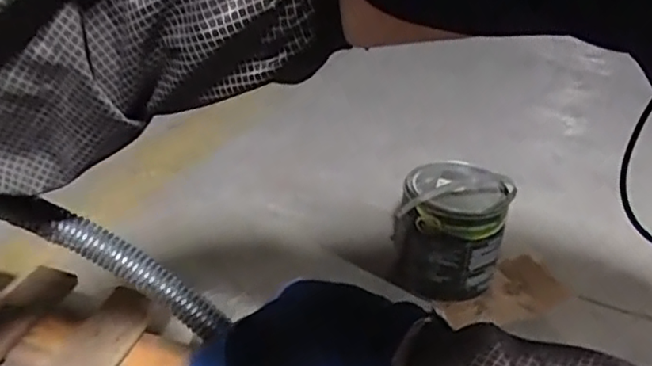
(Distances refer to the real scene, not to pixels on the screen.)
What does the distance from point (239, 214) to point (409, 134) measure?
16.70 inches

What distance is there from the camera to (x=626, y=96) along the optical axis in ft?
4.930

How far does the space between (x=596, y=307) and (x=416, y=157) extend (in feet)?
1.840

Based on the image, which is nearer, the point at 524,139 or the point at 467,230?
the point at 467,230

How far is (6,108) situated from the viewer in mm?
271

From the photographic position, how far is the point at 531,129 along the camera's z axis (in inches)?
58.90

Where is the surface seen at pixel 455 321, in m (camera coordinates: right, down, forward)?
(0.195, 0.208, 0.931)

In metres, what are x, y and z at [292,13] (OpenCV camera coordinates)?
(-0.012, -0.062, 0.226)

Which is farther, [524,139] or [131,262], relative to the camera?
[524,139]

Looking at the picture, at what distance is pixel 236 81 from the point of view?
25.9 centimetres

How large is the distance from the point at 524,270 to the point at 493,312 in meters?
0.089

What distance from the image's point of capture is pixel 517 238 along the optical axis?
1.148 m

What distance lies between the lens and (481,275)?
931mm

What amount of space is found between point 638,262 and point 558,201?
19.0 cm

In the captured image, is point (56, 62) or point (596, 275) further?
point (596, 275)

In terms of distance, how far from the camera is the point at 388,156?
138.6 cm

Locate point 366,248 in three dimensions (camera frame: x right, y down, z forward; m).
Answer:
(0.070, 0.113, 1.074)

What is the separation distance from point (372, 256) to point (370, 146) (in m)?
0.377

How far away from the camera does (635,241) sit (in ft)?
3.576

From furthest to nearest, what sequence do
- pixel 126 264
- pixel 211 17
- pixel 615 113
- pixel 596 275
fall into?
pixel 615 113 → pixel 596 275 → pixel 126 264 → pixel 211 17

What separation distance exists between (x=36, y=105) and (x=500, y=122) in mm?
1323

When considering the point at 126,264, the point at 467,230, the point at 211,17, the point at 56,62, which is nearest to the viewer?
the point at 211,17

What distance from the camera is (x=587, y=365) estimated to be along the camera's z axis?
238mm
